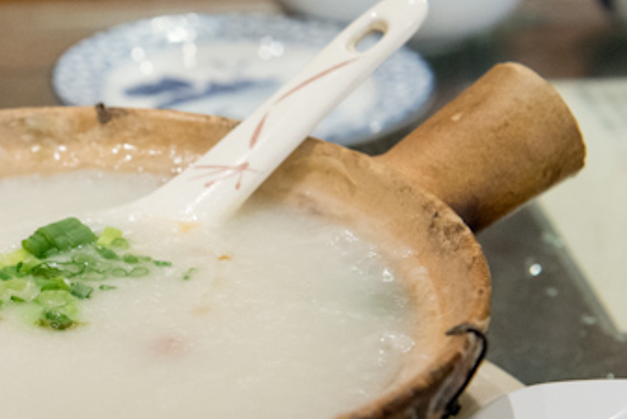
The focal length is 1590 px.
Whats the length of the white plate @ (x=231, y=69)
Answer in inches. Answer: 5.7
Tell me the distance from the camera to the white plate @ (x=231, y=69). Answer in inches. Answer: 24.7
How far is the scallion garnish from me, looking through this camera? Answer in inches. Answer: 15.8
